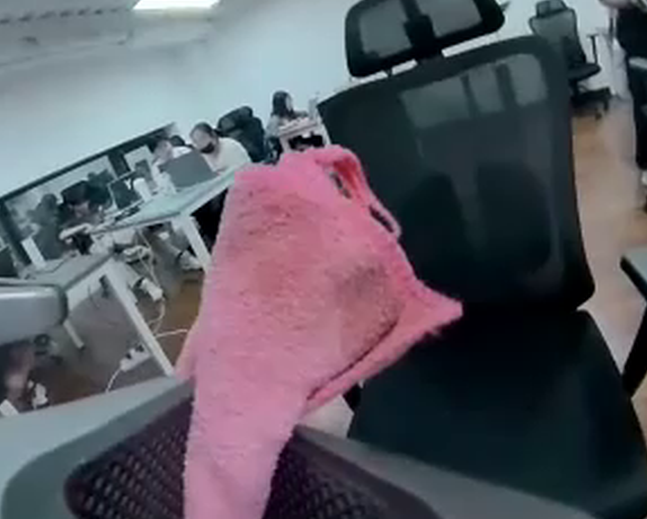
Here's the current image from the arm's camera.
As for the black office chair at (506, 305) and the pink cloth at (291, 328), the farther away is the black office chair.
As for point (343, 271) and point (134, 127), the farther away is point (134, 127).
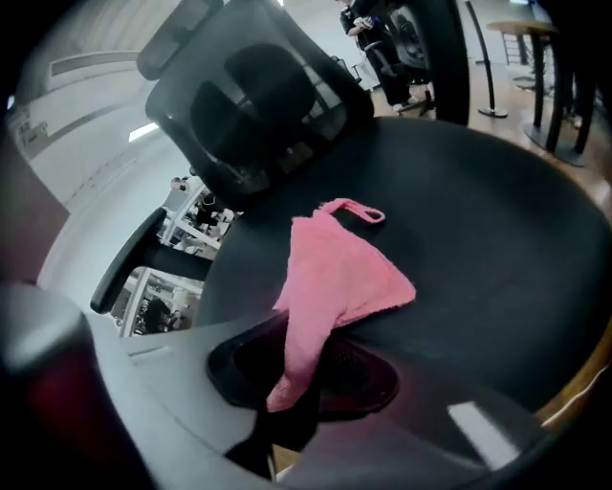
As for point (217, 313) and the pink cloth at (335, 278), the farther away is point (217, 313).
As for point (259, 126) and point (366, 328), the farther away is point (259, 126).
